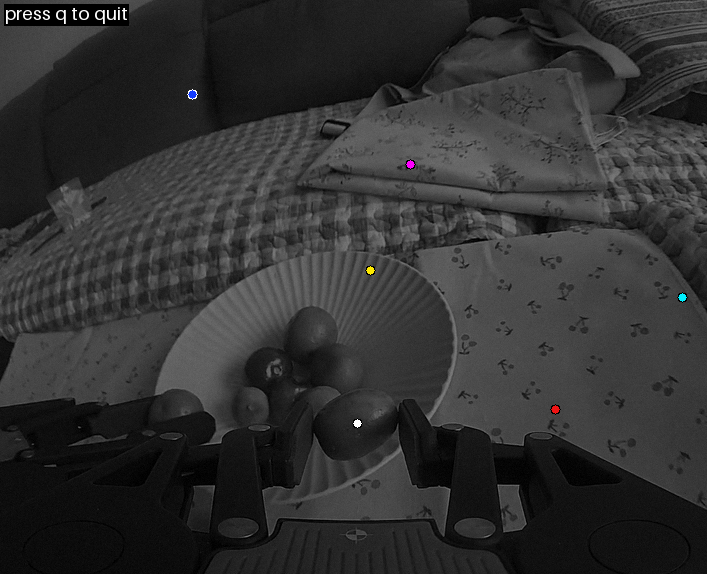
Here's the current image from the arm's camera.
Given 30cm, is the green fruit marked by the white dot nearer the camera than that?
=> Yes
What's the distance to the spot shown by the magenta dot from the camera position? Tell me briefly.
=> 36.9cm, roughly.
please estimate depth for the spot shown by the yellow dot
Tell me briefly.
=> Maybe 31.6cm.
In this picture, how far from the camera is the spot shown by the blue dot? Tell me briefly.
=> I'd say 80.6cm.
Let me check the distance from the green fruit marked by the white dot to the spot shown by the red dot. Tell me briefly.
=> Straight line: 15.4cm.
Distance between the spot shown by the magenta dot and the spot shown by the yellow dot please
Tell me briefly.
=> About 12.3cm apart.
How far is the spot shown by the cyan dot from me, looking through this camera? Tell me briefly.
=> The camera is 21.4cm from the spot shown by the cyan dot.
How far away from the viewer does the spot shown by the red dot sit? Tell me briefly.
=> Maybe 21.6cm.
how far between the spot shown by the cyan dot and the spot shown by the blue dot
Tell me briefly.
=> Estimated: 95.6cm.
